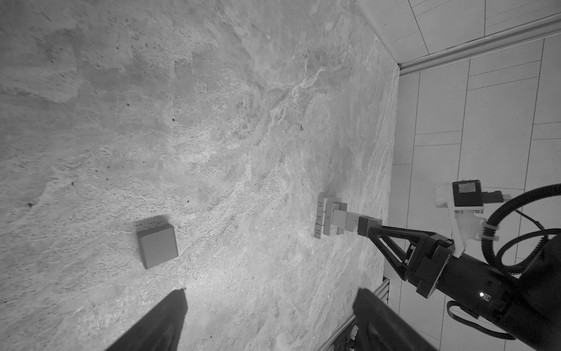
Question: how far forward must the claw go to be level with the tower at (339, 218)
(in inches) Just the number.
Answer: 9.3

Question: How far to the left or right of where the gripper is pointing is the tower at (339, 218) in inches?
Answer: right 5.2

